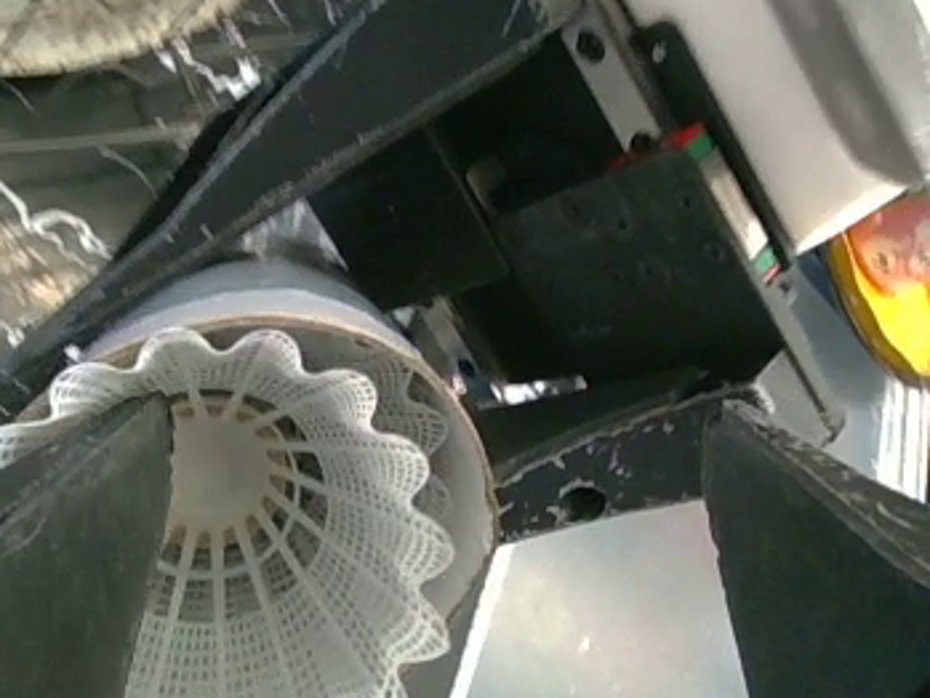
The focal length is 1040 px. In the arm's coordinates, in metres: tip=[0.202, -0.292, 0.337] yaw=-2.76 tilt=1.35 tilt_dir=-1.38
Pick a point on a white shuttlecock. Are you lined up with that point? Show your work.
White shuttlecock: at (270, 571)
Spot straight below the gripper: (432, 421)
Offset right in the picture ~ -0.009 m
Offset up in the picture ~ -0.019 m
Picture right, in the arm's axes = (cos(yaw), sin(yaw)) = (cos(-2.76), sin(-2.76)) = (-0.928, -0.372)
Picture up, in the arm's axes = (-sin(yaw), cos(yaw)) = (0.372, -0.928)
Move = offset right * picture right + offset up * picture up = -0.009 * (-0.928, -0.372) + (-0.019) * (0.372, -0.928) = (0.001, 0.021) m
New position = tip + move = (0.202, -0.292) + (0.001, 0.021) = (0.203, -0.271) m
Distance to move = sqrt(0.001**2 + 0.021**2) = 0.021 m
Lined up (within 0.02 m)? 0.021 >= 0.02, so no
